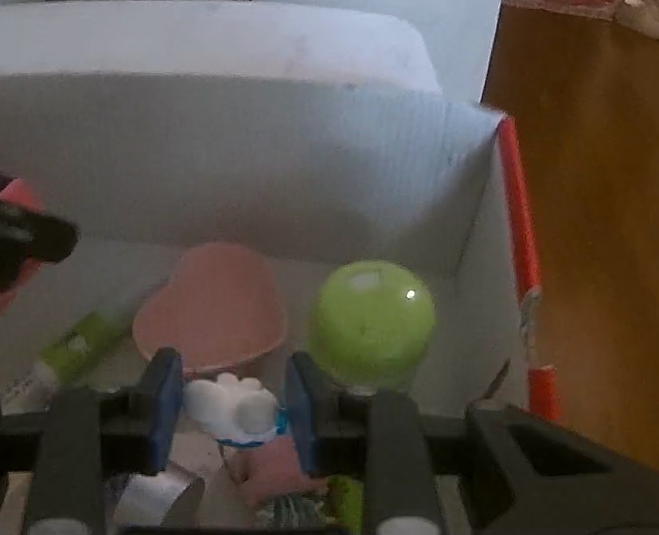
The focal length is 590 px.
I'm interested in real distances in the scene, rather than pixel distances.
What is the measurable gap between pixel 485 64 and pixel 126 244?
1.185 meters

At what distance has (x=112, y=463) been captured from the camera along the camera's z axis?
0.091 metres

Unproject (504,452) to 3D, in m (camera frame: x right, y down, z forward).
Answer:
(0.026, 0.026, 0.080)

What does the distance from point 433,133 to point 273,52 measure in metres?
0.247

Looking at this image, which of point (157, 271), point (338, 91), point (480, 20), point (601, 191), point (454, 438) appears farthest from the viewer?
point (601, 191)

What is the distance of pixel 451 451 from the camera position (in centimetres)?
9.4

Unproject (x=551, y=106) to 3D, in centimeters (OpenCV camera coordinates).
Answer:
(71.1, -48.9, 172.5)

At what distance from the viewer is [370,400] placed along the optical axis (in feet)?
0.332

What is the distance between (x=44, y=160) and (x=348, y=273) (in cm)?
17.6

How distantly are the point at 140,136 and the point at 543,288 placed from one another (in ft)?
3.868

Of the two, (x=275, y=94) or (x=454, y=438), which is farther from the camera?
(x=275, y=94)

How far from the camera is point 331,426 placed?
0.101 metres

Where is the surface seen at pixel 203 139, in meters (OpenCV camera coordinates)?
(-0.058, -0.060, 0.268)

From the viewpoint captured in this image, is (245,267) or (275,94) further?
(245,267)

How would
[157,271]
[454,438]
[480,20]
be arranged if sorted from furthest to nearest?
[480,20] > [157,271] > [454,438]

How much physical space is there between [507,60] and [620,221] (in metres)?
0.744

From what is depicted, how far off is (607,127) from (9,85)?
1813mm

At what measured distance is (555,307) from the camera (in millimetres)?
1254

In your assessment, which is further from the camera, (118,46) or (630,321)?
(630,321)

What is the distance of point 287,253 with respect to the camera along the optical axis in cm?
31.9

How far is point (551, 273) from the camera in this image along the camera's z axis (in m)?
1.316

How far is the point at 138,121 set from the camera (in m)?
0.261

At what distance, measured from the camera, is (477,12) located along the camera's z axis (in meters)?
1.194
